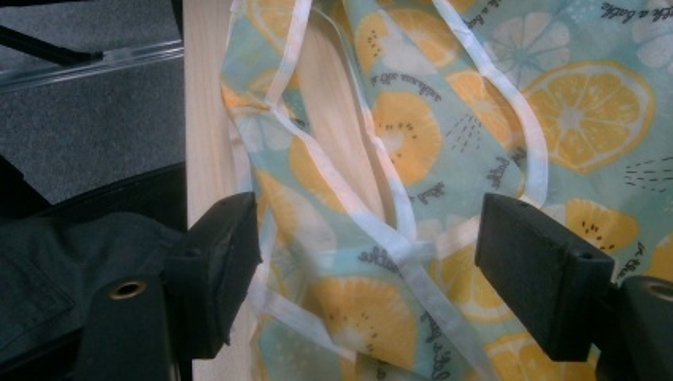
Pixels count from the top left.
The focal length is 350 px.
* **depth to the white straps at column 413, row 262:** 10.1 cm.
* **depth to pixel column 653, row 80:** 13.0 cm.
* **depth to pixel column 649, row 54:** 13.2 cm.
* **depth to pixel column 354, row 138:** 16.6 cm.
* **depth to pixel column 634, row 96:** 13.3 cm.
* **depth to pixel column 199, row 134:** 17.4 cm.
